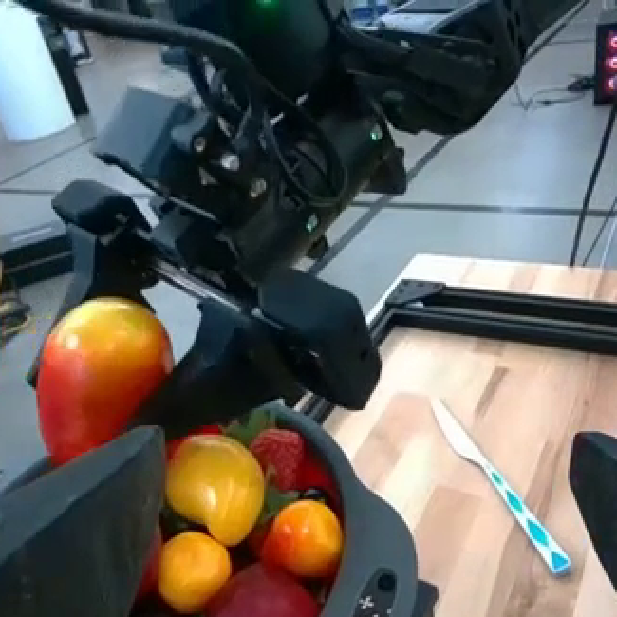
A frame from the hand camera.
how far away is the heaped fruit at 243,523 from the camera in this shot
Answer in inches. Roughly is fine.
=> Approximately 10 in
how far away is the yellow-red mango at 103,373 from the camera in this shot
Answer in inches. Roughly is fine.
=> Approximately 10 in
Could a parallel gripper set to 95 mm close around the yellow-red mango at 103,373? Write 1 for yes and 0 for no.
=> 1
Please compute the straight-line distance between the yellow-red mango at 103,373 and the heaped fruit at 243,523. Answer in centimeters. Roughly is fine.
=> Approximately 8 cm
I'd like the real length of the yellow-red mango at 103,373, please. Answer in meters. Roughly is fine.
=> Approximately 0.07 m
